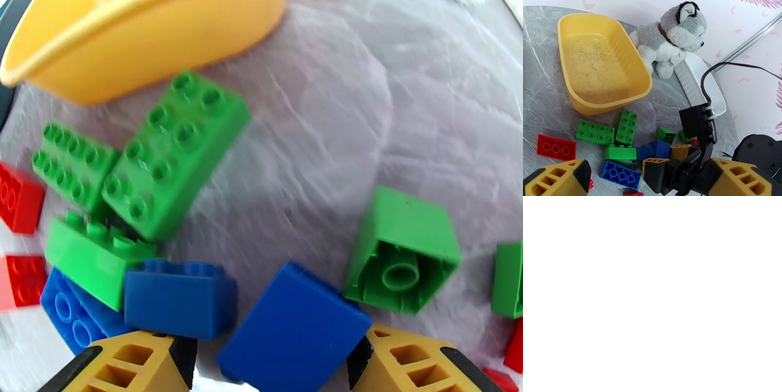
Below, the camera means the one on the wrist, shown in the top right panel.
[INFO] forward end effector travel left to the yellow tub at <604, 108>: 99mm.
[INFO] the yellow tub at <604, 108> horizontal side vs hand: Left.
